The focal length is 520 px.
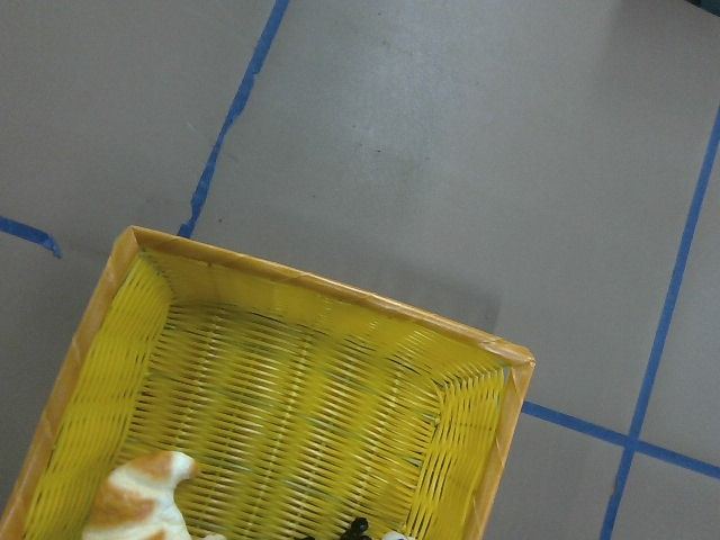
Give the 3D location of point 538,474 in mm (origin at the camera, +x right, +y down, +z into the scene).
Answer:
(143, 167, 421)

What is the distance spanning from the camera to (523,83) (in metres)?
0.450

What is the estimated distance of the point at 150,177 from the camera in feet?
1.289

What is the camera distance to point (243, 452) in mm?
375

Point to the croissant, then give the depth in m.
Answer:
(141, 505), 0.326 m

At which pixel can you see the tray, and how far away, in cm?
(325, 286), 33.6 cm

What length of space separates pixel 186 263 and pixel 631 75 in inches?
16.40

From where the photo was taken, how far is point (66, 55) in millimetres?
391

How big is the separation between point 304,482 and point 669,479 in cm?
31.1

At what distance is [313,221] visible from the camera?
410 mm

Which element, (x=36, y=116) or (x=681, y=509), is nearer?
(x=36, y=116)

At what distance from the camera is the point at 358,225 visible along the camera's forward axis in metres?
0.416

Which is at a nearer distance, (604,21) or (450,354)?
(450,354)

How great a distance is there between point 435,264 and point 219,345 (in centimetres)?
18.0

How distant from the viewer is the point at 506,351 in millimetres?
350

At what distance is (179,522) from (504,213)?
334 millimetres

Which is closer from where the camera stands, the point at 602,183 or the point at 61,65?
the point at 61,65

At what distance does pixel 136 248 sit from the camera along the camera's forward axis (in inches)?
12.77

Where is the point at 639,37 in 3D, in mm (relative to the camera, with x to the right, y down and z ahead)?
(253, -210, 472)
